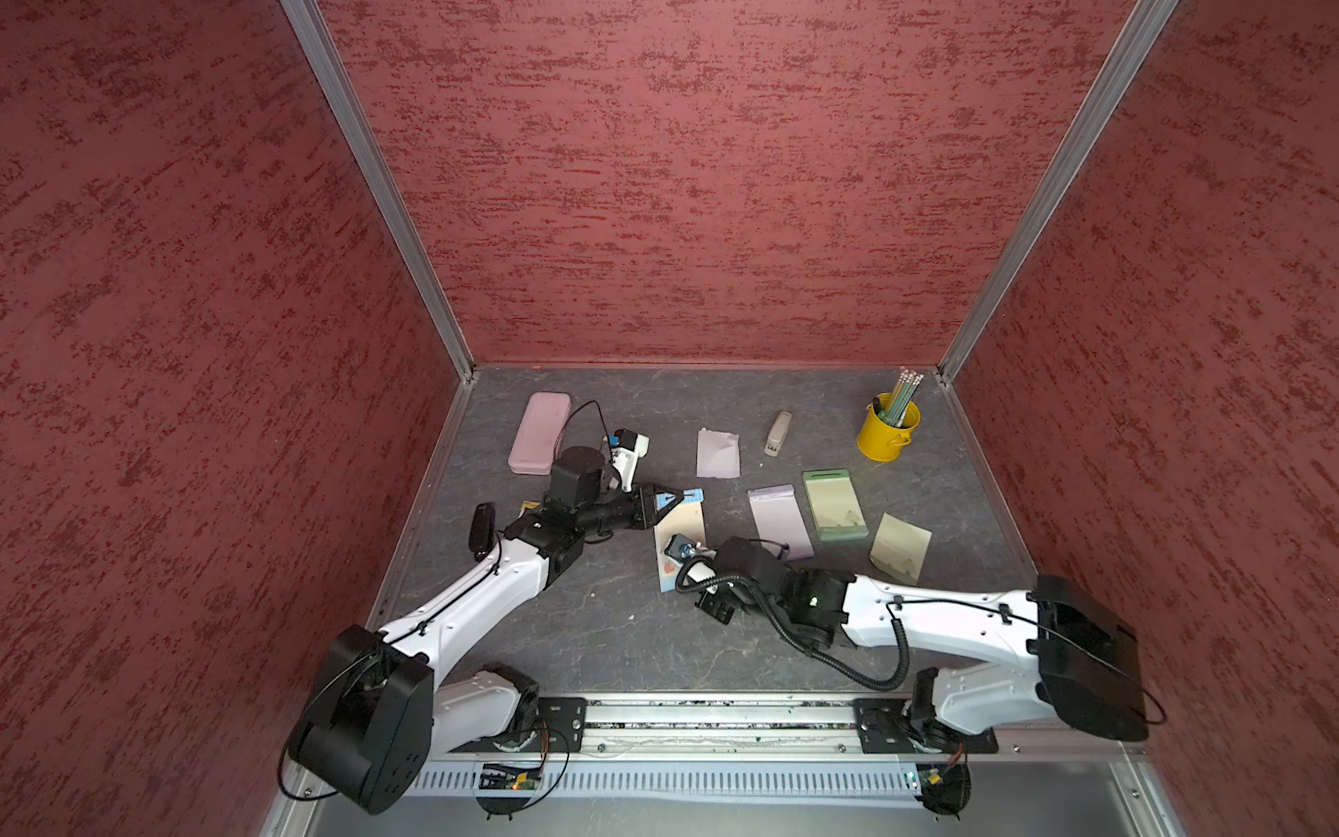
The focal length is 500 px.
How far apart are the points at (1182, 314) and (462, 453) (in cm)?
123.2
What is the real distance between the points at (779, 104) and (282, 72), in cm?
71.8
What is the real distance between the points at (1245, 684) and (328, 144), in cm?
145.8
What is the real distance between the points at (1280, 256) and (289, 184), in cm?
125.3
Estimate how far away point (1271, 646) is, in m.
0.581
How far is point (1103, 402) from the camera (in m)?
0.812
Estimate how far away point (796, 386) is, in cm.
120.7
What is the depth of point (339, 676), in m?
0.402
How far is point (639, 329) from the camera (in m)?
1.181
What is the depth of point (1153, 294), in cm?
73.2
